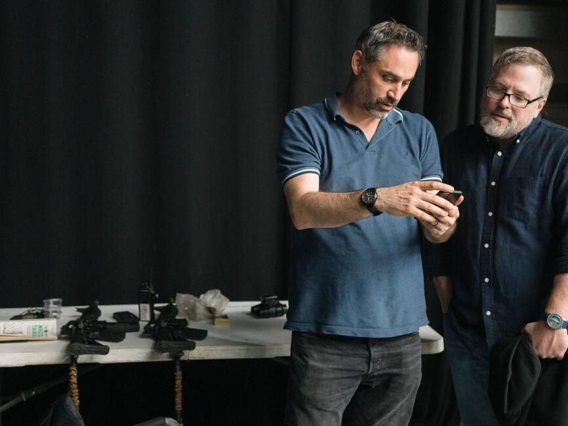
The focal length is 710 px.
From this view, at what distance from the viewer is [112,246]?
3378 millimetres

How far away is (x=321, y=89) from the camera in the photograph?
3.44 meters

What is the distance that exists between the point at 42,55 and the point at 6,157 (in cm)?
49

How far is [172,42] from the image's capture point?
337 centimetres

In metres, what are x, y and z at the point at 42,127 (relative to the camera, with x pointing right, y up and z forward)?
(-1.09, 0.39, 3.29)

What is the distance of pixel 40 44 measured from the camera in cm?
327

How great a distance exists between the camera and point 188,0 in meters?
3.35

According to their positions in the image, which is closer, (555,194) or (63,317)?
(555,194)

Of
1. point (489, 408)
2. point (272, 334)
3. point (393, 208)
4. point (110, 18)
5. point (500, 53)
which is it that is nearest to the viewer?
point (393, 208)

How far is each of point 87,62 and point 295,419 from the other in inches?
81.8

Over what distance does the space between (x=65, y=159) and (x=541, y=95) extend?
2.19 meters

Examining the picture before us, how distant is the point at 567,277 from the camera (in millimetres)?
1881

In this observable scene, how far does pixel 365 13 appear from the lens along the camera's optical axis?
11.4 feet

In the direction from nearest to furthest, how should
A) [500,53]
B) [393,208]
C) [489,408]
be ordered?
[393,208] < [489,408] < [500,53]

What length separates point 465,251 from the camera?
2069mm

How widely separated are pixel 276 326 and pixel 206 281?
0.83 meters

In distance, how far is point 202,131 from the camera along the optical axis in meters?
3.41

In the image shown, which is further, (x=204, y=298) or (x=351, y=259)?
(x=204, y=298)

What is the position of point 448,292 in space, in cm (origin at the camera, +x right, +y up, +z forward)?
(51, -24, 218)

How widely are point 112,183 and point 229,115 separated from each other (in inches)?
25.1

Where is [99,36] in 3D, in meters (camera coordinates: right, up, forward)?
(-0.85, 0.81, 3.32)

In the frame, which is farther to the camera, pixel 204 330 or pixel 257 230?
pixel 257 230

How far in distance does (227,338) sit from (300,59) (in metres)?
1.48
